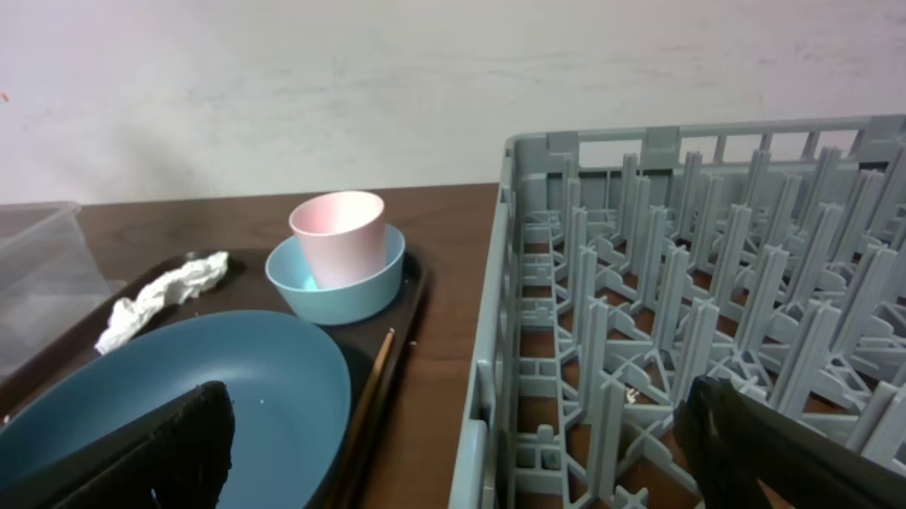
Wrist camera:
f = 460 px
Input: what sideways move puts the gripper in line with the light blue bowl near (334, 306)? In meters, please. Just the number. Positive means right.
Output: -0.091
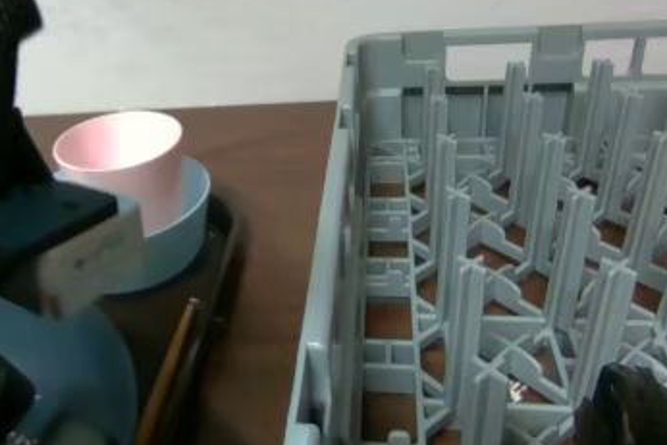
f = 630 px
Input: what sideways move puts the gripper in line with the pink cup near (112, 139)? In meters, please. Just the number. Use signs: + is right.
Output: -0.099
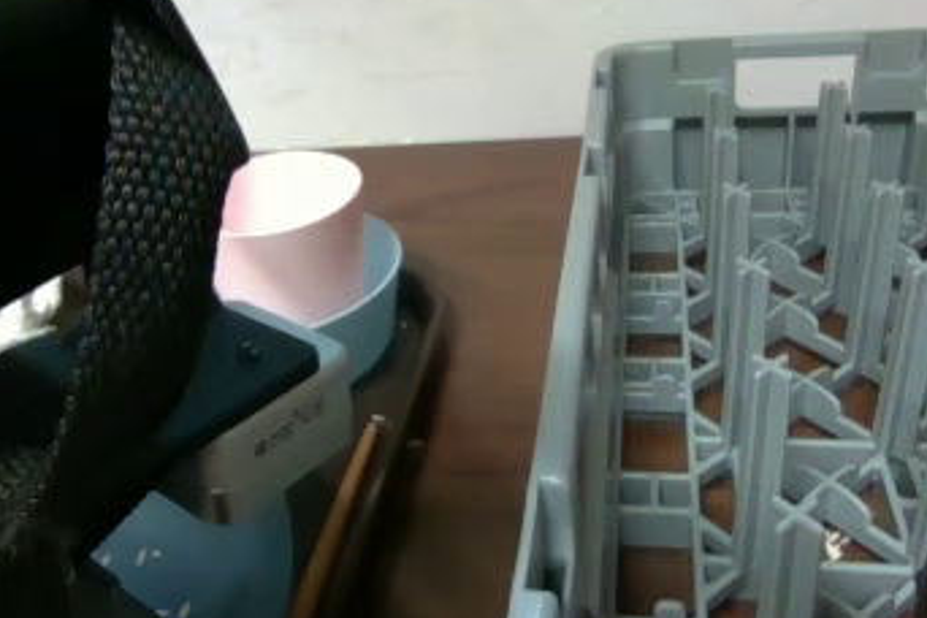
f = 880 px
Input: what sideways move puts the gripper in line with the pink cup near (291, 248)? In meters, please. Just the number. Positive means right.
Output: -0.078
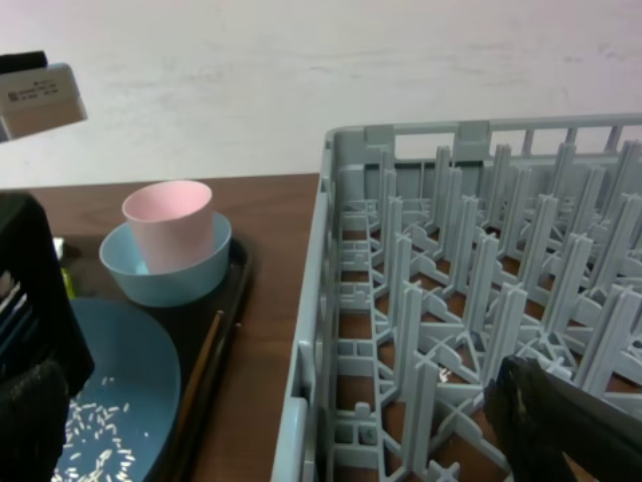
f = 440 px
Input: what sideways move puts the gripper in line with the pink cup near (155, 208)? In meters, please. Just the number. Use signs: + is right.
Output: -0.105
